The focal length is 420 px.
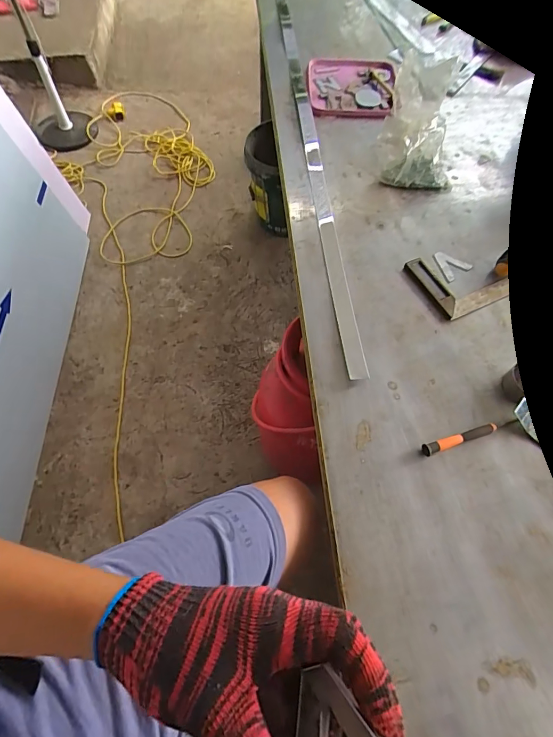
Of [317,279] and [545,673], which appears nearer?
[545,673]

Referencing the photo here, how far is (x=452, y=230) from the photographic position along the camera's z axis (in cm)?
67.9

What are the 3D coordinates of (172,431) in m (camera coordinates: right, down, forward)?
(-0.322, 0.196, 1.296)

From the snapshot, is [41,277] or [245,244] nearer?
[41,277]

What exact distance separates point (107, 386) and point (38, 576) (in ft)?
3.813

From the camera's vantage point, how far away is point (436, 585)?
0.431 meters

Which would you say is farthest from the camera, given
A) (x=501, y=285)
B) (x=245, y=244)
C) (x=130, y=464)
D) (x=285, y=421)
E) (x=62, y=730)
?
(x=245, y=244)

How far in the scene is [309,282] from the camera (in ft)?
2.051

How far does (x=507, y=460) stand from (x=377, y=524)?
18.1 centimetres

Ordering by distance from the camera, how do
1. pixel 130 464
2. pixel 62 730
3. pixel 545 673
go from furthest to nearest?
pixel 130 464 > pixel 545 673 > pixel 62 730

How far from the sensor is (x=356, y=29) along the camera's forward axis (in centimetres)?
115.6

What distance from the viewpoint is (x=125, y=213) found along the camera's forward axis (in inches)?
65.16

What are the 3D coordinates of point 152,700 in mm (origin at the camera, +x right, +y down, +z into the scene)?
(-65, 175, 220)

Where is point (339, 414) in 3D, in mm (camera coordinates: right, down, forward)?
(79, 57, 522)

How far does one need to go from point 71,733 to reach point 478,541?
41.4cm

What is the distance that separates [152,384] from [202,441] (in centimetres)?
25.9

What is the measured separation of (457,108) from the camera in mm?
870

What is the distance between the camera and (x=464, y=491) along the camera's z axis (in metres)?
0.479

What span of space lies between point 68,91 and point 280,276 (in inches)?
57.98

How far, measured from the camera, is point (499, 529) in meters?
0.462

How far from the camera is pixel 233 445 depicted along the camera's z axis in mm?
1270

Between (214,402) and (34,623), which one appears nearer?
(34,623)

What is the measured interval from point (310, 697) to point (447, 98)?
1.048 meters
